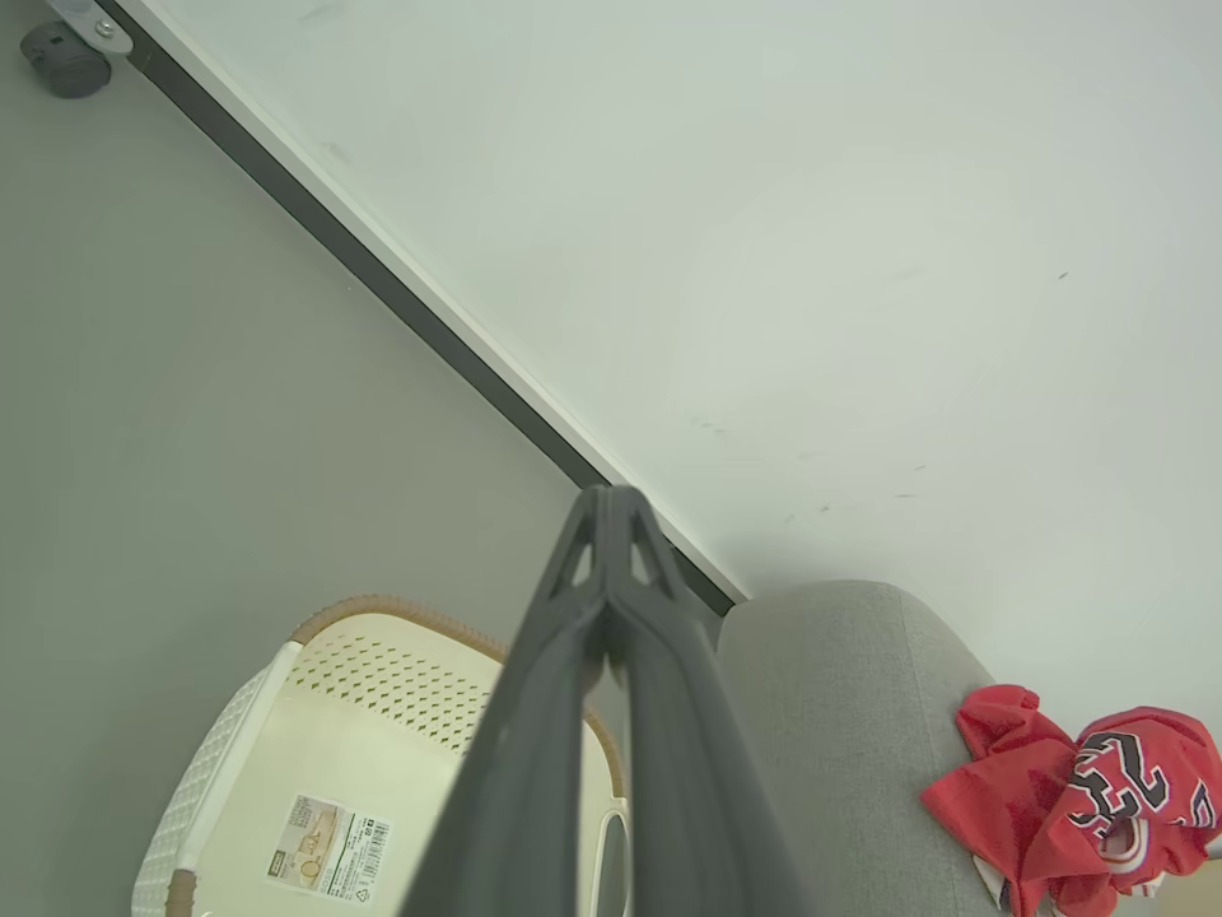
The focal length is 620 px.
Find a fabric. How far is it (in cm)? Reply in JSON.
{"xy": [1088, 813], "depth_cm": 45.1}
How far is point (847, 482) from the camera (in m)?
0.77
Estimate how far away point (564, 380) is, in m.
0.74
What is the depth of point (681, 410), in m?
0.74
